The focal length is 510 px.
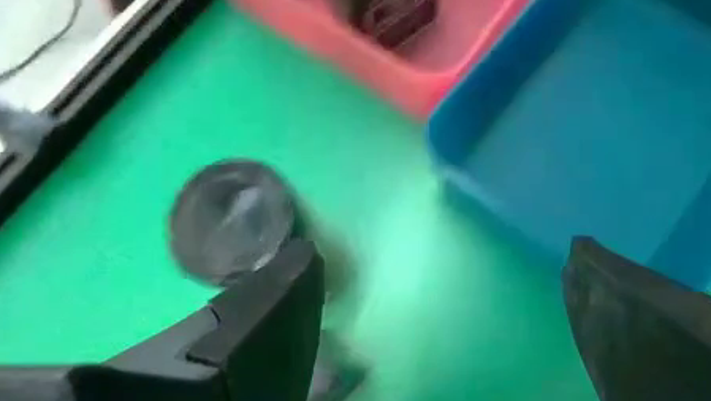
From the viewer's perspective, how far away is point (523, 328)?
259 mm

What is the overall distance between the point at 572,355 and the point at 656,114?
0.14m

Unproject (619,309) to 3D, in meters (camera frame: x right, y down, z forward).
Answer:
(0.043, 0.018, 0.080)

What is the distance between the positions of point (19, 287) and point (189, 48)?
6.85 inches

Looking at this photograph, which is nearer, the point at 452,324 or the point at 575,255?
the point at 575,255

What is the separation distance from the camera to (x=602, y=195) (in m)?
0.27

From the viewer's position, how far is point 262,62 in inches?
12.78

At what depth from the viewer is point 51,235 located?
0.32 meters

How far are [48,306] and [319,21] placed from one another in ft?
0.74

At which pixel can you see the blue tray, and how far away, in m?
(643,92), 0.279 m

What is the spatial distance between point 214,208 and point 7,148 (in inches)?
7.89

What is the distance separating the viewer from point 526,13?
8.87 inches

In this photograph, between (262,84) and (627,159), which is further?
(262,84)

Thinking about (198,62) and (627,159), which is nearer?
(627,159)

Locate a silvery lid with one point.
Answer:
(233, 217)

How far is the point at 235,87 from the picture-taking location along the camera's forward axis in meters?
0.32

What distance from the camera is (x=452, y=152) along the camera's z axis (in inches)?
10.27

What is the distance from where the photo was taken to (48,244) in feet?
1.04

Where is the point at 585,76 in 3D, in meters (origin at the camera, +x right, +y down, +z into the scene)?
(0.135, -0.072, 0.287)
